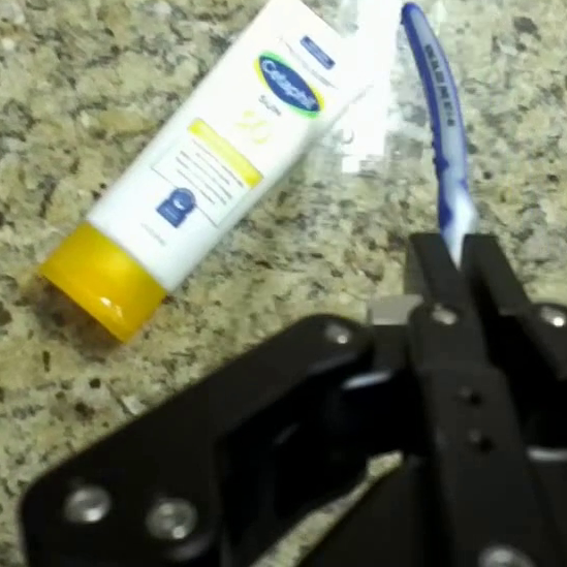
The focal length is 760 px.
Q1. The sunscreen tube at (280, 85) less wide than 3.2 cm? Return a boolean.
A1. false

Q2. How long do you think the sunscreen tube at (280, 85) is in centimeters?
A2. approximately 16.0 cm

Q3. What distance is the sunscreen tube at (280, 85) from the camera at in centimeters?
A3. approximately 32.6 cm

